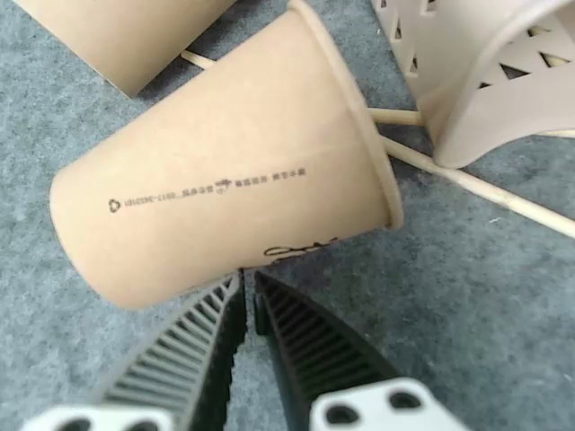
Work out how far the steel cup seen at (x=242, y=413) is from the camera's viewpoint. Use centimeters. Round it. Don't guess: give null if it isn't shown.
null
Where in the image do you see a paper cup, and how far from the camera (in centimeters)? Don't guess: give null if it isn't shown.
(x=225, y=180), 10 centimetres
